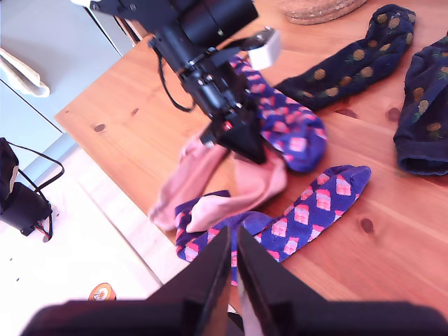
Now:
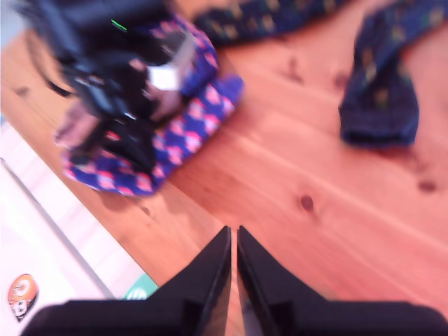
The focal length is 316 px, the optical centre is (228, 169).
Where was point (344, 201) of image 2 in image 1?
[403, 224]
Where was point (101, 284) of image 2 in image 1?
hidden
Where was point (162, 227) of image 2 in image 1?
hidden
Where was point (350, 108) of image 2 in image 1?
[404, 137]
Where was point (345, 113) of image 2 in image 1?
[400, 142]
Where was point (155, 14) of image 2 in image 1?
moved
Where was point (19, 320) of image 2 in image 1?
hidden
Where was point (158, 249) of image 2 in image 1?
hidden
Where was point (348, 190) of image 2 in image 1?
[407, 214]
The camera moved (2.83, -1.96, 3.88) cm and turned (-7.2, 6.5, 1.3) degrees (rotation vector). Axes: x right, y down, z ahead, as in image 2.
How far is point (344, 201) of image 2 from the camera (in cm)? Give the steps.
In image 1: (403, 224)
Lens distortion: small
Without the rotation = (403, 224) rotated by (7.2, -6.5, -1.3) degrees = (358, 179)
Parallax in y = 179 − 201 = -22 px
Pixels from centre = 179 − 169 = 10 px
Depth = (focal length × move down − pixels from centre × move ahead) / parallax = (316 × (-1.96) − 10 × 3.88) / (-22) = (-619.36 − 38.8) / (-22) = -658.16 / (-22) = 29.9 cm
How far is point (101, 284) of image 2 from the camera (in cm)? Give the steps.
In image 1: hidden, so can't triangulate
Estimated depth ≈ 32.7 cm
